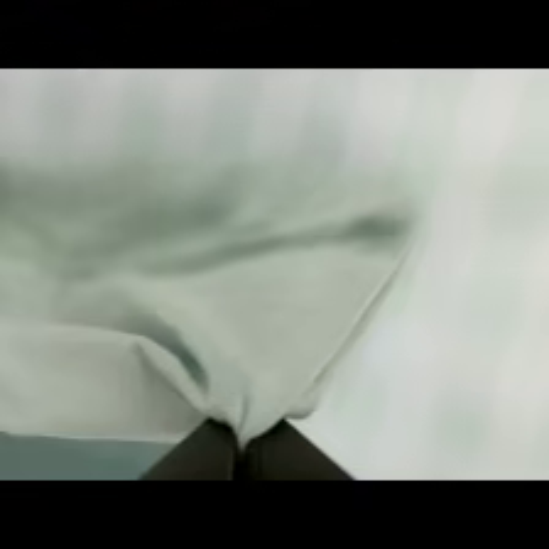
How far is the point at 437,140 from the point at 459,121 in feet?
0.066

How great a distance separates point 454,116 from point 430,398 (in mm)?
202

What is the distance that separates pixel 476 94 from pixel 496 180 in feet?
0.201

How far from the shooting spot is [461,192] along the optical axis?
40.1 cm

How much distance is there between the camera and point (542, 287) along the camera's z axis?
39.9 cm

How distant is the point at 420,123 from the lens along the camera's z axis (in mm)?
395

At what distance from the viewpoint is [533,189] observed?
0.395 meters

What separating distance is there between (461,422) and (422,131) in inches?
8.29

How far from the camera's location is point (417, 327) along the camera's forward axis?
415mm

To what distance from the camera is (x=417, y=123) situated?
1.296 ft

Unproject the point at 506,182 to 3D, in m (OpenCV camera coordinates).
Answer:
(0.189, -0.087, 0.397)

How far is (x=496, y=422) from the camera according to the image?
40.4cm

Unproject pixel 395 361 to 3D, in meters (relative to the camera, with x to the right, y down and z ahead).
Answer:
(0.117, 0.041, 0.416)

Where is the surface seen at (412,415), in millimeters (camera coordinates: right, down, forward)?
(129, 81, 413)

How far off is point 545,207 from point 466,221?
0.052 meters

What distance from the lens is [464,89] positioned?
0.395 metres

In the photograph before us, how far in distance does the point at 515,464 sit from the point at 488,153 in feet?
0.725

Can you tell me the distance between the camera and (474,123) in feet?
1.299
